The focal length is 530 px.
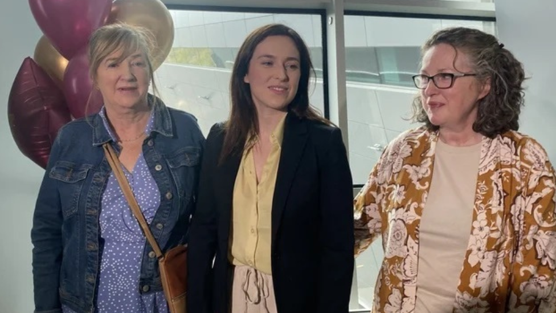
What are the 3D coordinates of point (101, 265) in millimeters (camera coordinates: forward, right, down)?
(1515, -510, 313)

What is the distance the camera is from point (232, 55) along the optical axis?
3.16 meters

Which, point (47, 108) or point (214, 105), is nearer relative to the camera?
point (47, 108)

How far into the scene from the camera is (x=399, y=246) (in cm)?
163

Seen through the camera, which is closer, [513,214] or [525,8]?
[513,214]

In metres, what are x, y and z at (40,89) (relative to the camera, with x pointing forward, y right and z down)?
(1.86, -0.84, -0.24)

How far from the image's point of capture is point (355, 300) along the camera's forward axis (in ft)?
11.0

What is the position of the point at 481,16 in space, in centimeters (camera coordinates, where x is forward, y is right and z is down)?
(364, 140, -97)

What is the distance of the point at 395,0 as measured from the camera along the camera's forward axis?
3.21 meters

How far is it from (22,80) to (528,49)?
241cm

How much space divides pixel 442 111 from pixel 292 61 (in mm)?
484

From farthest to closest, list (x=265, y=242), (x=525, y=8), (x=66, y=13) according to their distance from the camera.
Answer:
(x=525, y=8) → (x=66, y=13) → (x=265, y=242)

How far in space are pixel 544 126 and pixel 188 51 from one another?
2.00 meters

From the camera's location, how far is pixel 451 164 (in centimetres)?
164

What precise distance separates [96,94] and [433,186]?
114 centimetres

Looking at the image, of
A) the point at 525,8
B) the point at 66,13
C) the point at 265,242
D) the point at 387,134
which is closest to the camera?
the point at 265,242

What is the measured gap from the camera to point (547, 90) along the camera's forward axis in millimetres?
2662

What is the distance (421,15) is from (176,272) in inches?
105

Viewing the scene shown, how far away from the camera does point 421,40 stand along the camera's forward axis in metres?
3.61

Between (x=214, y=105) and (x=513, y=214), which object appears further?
(x=214, y=105)

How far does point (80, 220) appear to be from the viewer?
151cm

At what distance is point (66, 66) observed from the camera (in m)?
1.87

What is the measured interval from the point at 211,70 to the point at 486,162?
1970mm
